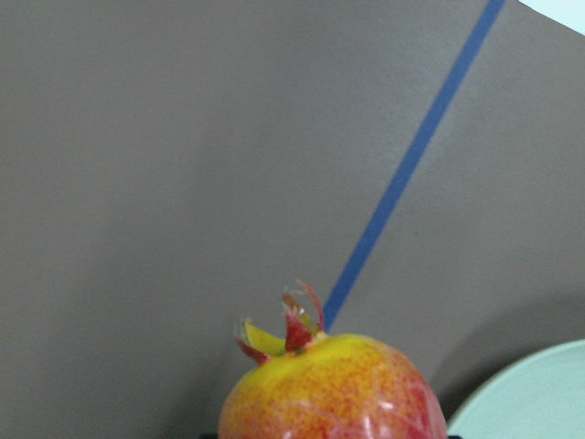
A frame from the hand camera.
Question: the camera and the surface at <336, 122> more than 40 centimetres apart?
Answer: No.

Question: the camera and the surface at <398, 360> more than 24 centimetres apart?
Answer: No.

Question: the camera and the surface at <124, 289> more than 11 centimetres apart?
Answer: Yes.

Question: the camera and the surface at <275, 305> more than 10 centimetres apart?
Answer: Yes.

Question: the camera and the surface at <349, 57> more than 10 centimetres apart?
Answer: Yes.

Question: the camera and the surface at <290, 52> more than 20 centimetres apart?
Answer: Yes.

